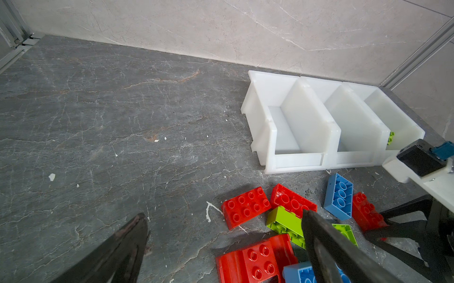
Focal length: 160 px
In the camera view, does sliding the blue two-by-four studded plastic brick near (339,190) toward the red two-by-four brick near (249,204) mean moving it left or right?
Left
Which way should the gripper move sideways to back away from the blue two-by-four studded plastic brick near (339,190), left or right, from the camera's view?
Left
